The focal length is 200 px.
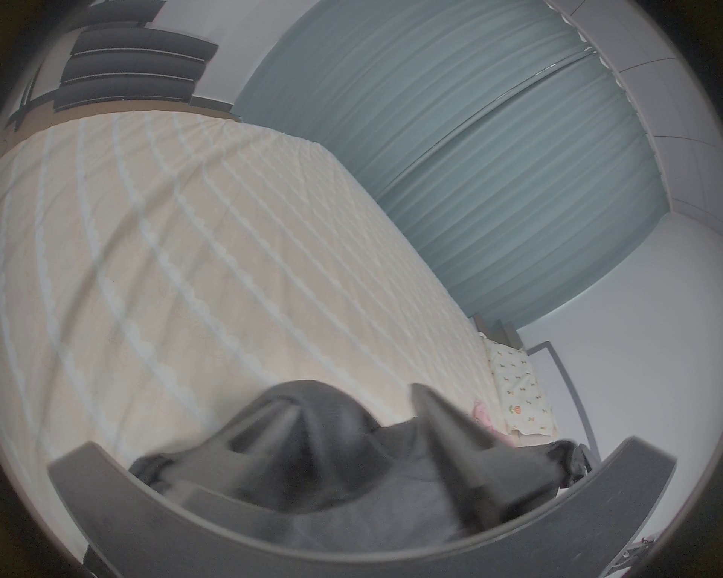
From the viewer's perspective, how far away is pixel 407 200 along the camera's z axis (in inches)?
51.39

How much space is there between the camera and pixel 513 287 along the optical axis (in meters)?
1.35

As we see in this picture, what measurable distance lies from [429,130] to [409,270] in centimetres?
103.2

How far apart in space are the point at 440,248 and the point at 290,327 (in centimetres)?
138.0

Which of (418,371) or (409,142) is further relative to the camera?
(409,142)

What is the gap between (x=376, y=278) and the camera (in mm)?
541

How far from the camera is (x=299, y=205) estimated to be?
450mm

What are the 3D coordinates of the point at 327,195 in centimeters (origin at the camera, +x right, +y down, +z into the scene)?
(-11.2, -31.4, 61.1)

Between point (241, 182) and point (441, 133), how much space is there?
1309mm

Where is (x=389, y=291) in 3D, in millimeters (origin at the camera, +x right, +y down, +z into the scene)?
(80, 8, 553)

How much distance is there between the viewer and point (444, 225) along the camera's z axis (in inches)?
51.61

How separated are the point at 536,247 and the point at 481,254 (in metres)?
0.45

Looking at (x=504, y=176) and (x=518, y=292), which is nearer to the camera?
(x=504, y=176)

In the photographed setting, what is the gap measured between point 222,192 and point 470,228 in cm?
144.7

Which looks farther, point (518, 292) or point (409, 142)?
point (518, 292)

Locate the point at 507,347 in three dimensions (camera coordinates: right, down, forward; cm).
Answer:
(105.6, 42.5, 117.2)

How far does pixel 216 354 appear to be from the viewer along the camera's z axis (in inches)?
6.78

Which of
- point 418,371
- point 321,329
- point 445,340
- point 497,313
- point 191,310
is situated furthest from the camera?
point 497,313

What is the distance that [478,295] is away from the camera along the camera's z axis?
4.881ft

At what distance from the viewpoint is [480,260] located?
1345 millimetres

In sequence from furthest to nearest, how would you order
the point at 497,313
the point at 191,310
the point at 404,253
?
the point at 497,313 → the point at 404,253 → the point at 191,310

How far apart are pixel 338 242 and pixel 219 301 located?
0.34m

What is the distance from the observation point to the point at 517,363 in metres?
1.06
